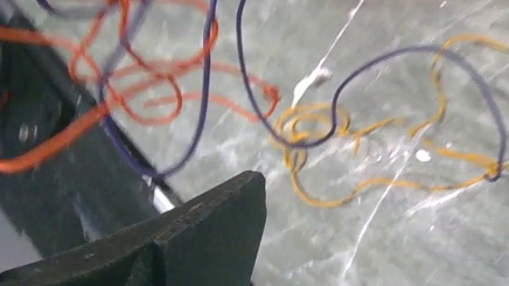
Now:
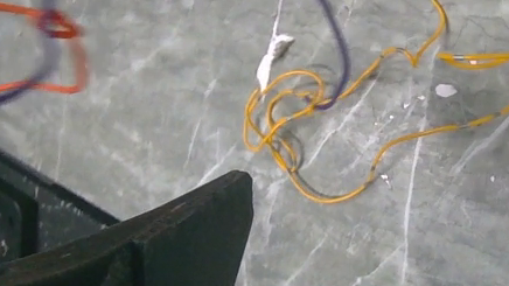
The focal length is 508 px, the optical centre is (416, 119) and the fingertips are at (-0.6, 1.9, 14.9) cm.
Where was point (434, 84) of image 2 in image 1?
[417, 149]
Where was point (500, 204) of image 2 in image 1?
[430, 247]
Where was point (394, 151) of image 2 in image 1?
[372, 185]
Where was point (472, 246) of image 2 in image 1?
[400, 268]
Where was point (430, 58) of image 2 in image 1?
[420, 132]
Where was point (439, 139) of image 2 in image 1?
[406, 187]
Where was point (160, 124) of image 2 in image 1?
[205, 92]
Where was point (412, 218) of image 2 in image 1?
[366, 234]
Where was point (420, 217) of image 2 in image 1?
[372, 235]
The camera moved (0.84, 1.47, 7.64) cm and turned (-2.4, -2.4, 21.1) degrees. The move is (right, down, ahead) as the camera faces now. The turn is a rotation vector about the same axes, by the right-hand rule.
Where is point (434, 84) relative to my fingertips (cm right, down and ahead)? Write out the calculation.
Match in image 1: (417, 149)
Lens distortion: small
Corrected for the turn = (417, 149) rotated by (2.4, 2.4, -21.1) degrees = (445, 122)
Shift in y = 122 - 84 = 38 px
Pixels from centre = 122 - 119 = 3 px
Depth = (focal length * move down - pixels from centre * move ahead) / shift = (508 * 1.47 - 3 * 7.64) / 38 = (746.76 - 22.92) / 38 = 723.84 / 38 = 19.0 cm
Right of the camera = (x - centre x) * depth / focal length = (434 - 416) * 19.0 / 508 = 0.7 cm
Down from the camera = (y - centre y) * depth / focal length = (84 - 119) * 19.0 / 508 = -1.3 cm
Offset = (right, down, depth) - fingertips = (0.7, -1.3, 19.0) - (-0.6, 1.9, 14.9) = (1.3, -3.2, 4.1) cm
Between the fingers? no
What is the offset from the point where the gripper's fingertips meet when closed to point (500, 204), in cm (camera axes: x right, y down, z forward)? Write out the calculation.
Match in image 1: (430, 247)
Lens distortion: small
Corrected for the turn = (430, 247) rotated by (2.4, 2.4, -21.1) degrees = (492, 208)
Shift in x = 492 - 500 = -8 px, too small to triangulate
Depth by eye: about 19.3 cm
Right of the camera = (x - centre x) * depth / focal length = (500 - 416) * 19.3 / 508 = 3.2 cm
Down from the camera = (y - centre y) * depth / focal length = (204 - 119) * 19.3 / 508 = 3.2 cm
Offset = (right, down, depth) - fingertips = (3.2, 3.2, 19.3) - (-0.6, 1.9, 14.9) = (3.8, 1.3, 4.4) cm
Between the fingers? no
